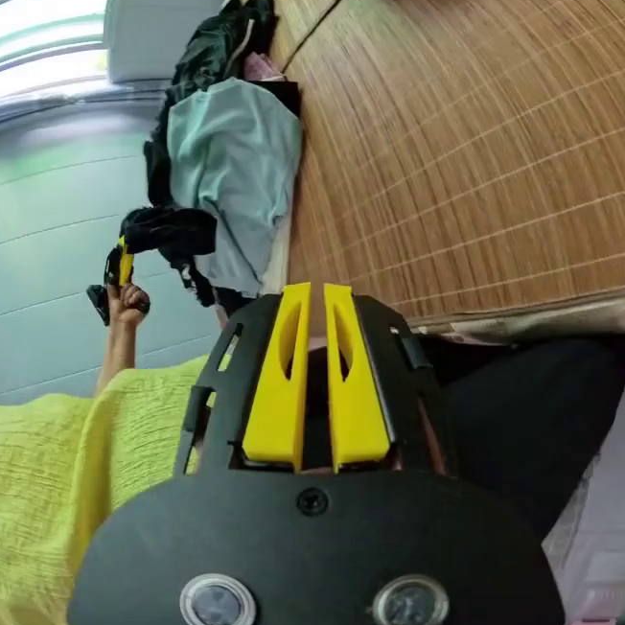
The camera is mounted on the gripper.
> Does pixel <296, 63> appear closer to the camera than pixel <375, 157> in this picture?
No.
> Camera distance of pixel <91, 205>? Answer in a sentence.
Looking through the camera, pixel <91, 205> is about 156.1 centimetres away.
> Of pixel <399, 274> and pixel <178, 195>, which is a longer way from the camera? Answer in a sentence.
Comparing how far pixel <399, 274> and pixel <178, 195> are from the camera, the farther is pixel <178, 195>.
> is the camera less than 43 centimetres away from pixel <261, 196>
No.
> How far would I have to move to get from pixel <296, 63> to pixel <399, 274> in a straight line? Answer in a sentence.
Going straight from pixel <296, 63> to pixel <399, 274> covers 62.8 centimetres.
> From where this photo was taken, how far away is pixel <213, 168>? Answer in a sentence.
The distance between the lens and pixel <213, 168> is 67.8 centimetres.
